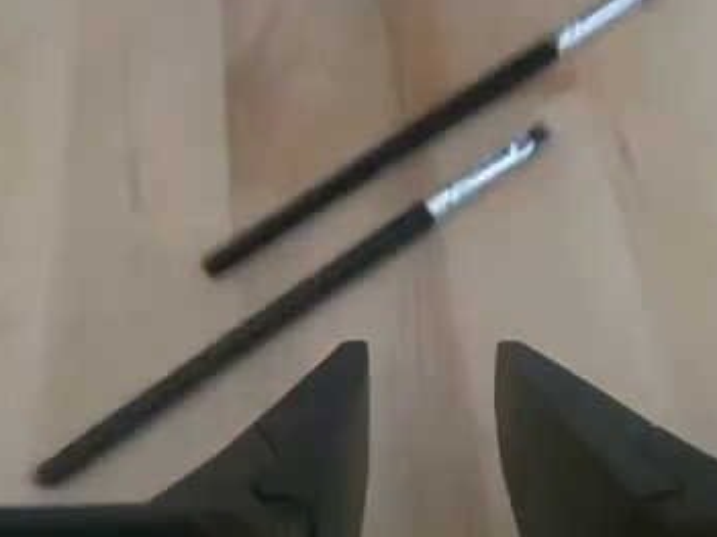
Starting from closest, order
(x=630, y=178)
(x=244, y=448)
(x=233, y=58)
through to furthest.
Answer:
1. (x=244, y=448)
2. (x=630, y=178)
3. (x=233, y=58)

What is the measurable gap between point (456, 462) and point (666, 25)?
0.406 ft

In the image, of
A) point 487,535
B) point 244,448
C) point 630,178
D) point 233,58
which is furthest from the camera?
point 233,58

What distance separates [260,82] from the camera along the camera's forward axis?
18.0 centimetres

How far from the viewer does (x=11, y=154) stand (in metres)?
0.183

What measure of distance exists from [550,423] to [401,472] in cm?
6.2

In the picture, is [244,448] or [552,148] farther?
[552,148]

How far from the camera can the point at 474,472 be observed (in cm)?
13.5

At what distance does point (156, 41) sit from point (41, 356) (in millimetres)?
94

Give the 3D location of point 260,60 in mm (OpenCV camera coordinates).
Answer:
(-27, -58, 183)

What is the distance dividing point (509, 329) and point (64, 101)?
138mm

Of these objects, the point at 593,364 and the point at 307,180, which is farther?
the point at 307,180

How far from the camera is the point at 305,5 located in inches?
7.42

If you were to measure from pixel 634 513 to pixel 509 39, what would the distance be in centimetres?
14.1

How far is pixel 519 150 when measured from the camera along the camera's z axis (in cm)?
16.0

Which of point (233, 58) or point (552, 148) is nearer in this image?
point (552, 148)

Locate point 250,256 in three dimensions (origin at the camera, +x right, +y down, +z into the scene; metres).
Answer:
(-0.026, -0.003, 0.161)

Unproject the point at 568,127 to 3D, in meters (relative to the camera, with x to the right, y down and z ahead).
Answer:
(0.052, -0.035, 0.162)

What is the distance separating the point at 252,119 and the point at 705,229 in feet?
0.375

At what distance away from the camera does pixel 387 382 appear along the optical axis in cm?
14.4

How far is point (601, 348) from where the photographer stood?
140 mm

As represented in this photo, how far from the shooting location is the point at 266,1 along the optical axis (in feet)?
0.628

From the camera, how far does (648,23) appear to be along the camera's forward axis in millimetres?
170
